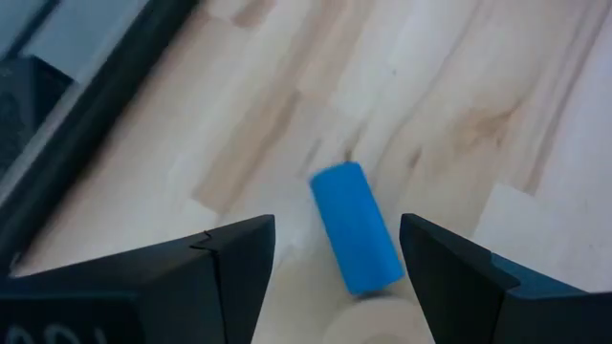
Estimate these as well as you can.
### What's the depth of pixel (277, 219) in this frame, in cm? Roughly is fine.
Approximately 17 centimeters.

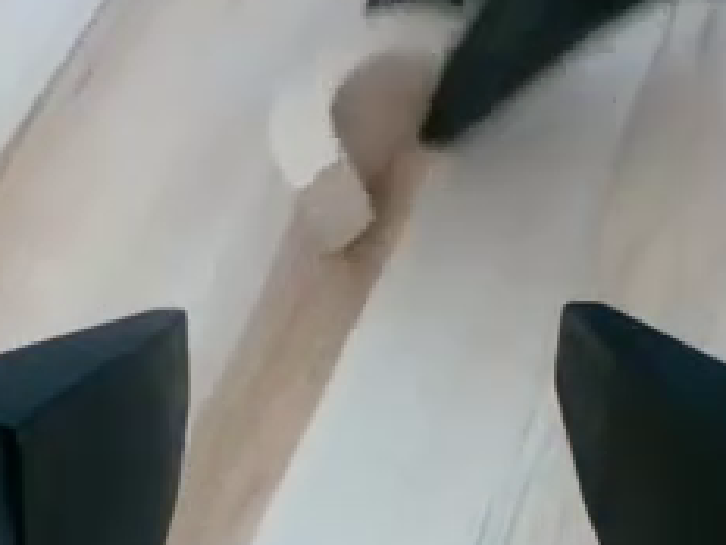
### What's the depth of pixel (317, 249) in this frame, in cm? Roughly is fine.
Approximately 26 centimeters.

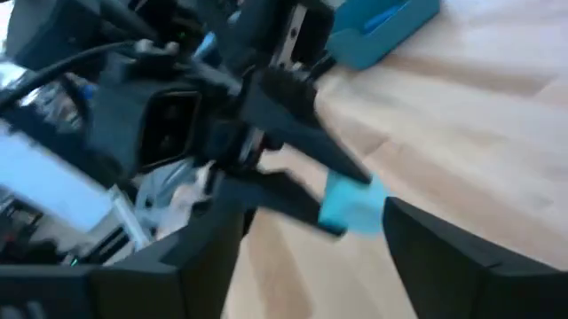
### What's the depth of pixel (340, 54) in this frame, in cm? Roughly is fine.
Approximately 48 centimeters.

